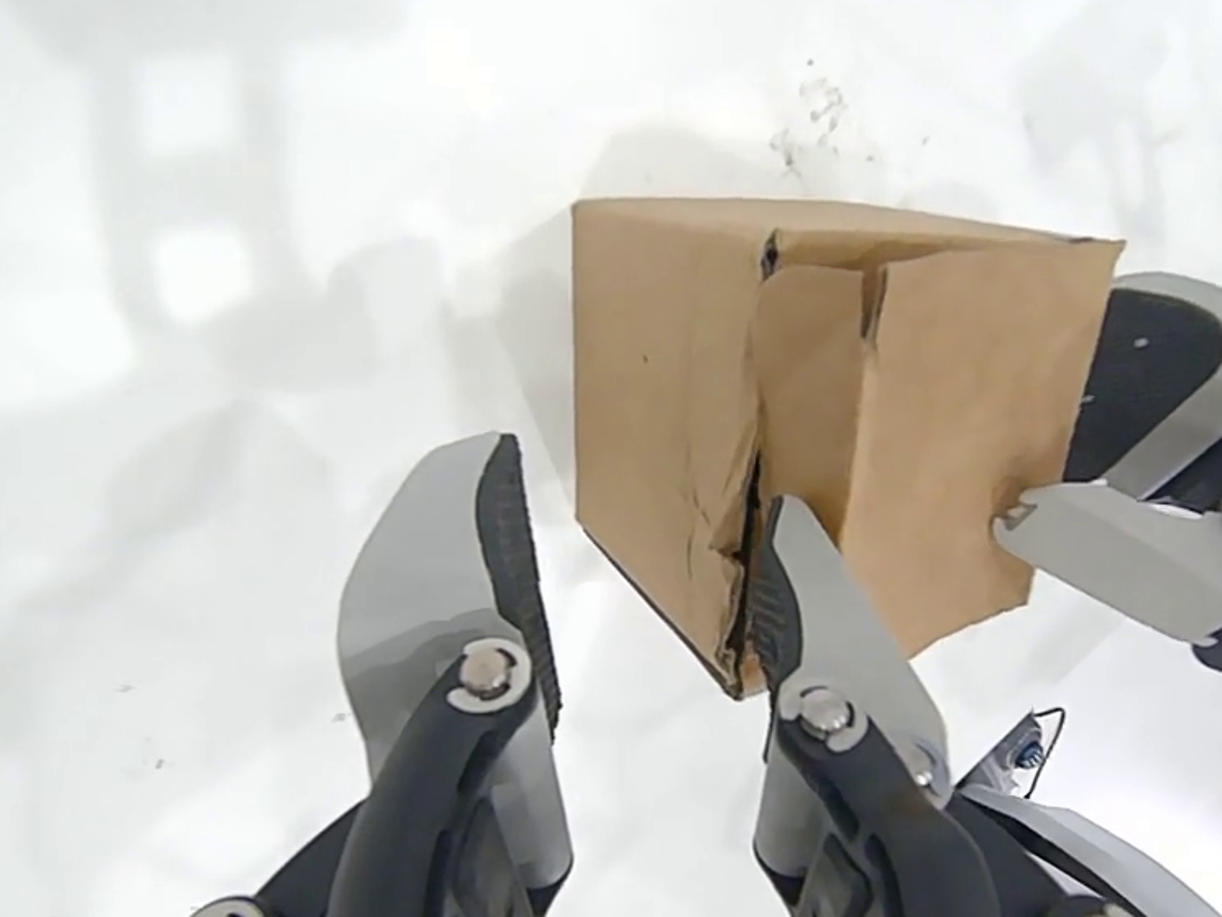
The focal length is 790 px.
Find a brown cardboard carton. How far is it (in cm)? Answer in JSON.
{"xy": [882, 367], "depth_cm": 12.0}
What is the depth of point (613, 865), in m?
0.275
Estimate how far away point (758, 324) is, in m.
0.127
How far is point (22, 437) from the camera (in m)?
0.146
